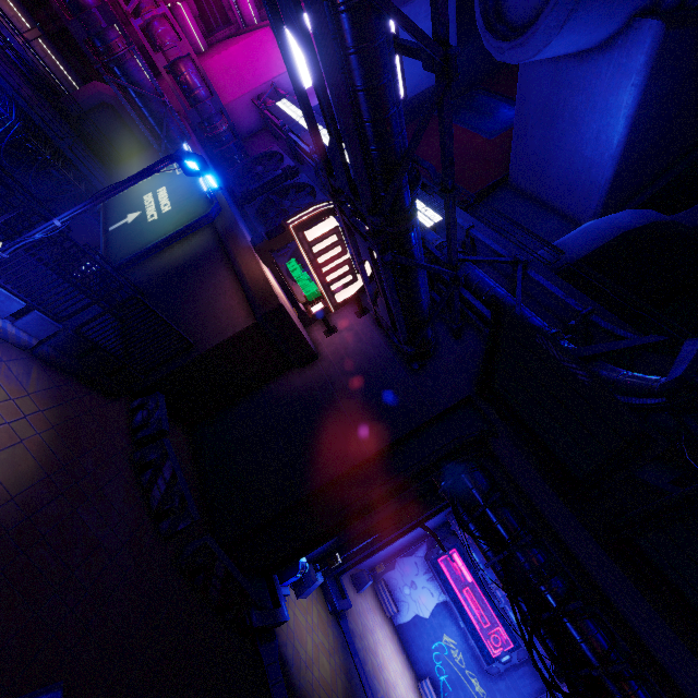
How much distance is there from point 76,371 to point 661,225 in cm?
2236

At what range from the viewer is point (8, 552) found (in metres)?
5.79

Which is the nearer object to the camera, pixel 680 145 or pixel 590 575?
pixel 590 575

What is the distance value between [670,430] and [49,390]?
45.4 feet

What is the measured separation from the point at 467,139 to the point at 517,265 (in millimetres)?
24252

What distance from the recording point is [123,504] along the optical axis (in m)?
8.58

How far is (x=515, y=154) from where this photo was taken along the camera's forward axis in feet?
77.6

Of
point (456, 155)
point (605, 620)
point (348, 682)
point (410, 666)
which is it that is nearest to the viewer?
point (605, 620)

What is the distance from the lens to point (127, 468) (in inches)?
368

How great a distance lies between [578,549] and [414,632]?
20.9 metres

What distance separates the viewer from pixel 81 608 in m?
6.36

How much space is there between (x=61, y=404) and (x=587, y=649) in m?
16.1

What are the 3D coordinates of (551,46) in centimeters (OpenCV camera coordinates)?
(814, -1217, 1404)

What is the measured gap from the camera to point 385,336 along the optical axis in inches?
528

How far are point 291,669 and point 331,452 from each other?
6.96m

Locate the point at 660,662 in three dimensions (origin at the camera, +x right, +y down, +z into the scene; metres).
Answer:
(7.93, 7.99, 8.89)

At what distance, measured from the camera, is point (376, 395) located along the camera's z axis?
12.2m

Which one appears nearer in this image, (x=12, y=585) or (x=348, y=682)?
(x=12, y=585)

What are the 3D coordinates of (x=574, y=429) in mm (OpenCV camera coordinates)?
(5112, 1820, 7922)

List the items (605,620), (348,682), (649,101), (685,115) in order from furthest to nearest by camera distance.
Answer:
1. (685,115)
2. (649,101)
3. (348,682)
4. (605,620)

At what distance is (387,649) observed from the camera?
21.0 m

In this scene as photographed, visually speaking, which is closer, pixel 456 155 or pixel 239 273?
pixel 239 273

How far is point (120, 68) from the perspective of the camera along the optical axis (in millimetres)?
17922
